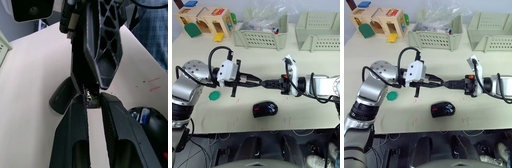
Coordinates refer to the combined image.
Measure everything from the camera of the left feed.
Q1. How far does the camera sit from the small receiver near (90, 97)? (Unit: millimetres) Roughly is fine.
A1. 103

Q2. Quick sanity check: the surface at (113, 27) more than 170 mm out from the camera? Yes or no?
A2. No.

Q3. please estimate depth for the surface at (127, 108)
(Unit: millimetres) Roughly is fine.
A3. 245

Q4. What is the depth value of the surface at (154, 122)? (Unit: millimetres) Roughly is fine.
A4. 193

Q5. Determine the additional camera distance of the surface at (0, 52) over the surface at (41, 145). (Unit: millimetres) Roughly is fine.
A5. 293

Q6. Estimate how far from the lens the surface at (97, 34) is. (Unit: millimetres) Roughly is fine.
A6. 83

